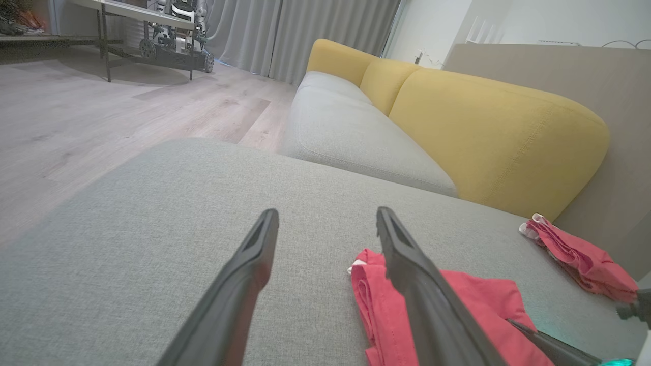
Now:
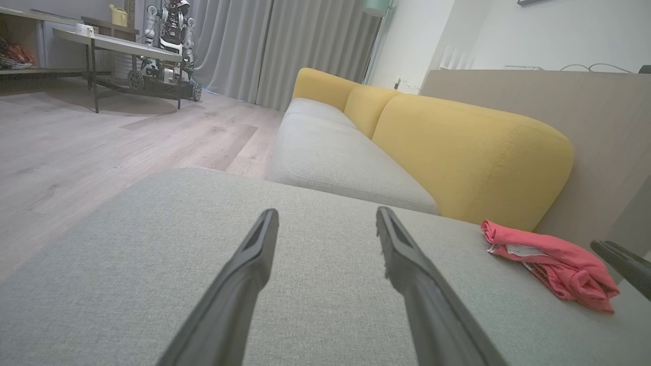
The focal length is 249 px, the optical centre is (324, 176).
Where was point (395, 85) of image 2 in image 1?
[416, 59]
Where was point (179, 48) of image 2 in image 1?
[191, 15]
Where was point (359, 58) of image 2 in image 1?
[378, 30]
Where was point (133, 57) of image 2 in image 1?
[145, 24]
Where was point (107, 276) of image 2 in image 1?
[110, 246]
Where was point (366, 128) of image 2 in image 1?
[383, 104]
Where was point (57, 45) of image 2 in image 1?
[68, 10]
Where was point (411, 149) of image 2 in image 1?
[430, 128]
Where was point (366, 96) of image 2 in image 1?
[384, 70]
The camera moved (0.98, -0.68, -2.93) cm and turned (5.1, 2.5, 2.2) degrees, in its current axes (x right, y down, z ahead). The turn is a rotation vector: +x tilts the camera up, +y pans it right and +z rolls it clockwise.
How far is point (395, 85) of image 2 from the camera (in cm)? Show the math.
In image 1: (416, 59)
Lens distortion: small
With the camera's turn undone = (416, 59) rotated by (-5.1, -2.5, -2.2) degrees = (397, 83)
Parallax in x = 397 - 395 = 2 px, too small to triangulate
Estimated depth ~ 237.2 cm
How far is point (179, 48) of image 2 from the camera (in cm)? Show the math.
In image 1: (191, 15)
Lens distortion: small
With the camera's turn undone = (191, 15) rotated by (-5.1, -2.5, -2.2) degrees = (178, 47)
Parallax in x = 178 - 179 = -1 px, too small to triangulate
Estimated depth ~ 242.4 cm
